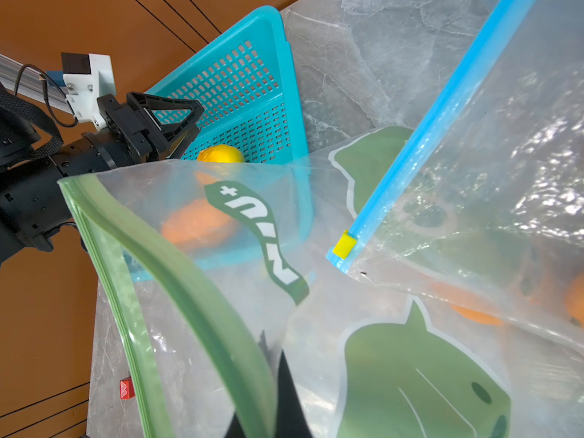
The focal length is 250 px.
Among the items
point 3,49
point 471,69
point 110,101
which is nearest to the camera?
point 471,69

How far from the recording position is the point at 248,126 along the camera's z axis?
1.301ft

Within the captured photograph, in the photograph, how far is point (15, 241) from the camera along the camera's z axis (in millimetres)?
170

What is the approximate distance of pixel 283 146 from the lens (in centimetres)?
36.5

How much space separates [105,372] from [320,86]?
662 millimetres

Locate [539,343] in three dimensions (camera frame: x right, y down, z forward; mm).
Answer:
(208, 98, 239)

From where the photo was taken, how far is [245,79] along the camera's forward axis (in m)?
0.35

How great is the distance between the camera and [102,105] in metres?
0.21

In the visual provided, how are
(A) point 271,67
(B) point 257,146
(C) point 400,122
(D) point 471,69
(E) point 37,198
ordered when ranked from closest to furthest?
1. (D) point 471,69
2. (E) point 37,198
3. (C) point 400,122
4. (A) point 271,67
5. (B) point 257,146

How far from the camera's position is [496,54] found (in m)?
0.10

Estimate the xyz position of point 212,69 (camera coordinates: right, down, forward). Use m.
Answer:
(-0.110, -0.191, 0.333)

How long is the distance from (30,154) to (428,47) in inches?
16.10

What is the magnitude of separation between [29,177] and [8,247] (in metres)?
0.05

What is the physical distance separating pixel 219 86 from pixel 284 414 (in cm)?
38.4

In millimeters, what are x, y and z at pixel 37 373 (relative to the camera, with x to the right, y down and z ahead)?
(-525, 297, 481)

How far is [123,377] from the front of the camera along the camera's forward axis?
1.572 feet

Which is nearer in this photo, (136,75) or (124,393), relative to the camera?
(124,393)

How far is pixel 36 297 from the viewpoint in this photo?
0.49 meters

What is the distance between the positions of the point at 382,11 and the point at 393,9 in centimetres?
1.3

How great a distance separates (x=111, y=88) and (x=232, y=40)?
0.491 feet

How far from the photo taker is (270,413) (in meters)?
0.07

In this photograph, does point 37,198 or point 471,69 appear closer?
point 471,69

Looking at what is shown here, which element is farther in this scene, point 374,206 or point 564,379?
point 564,379
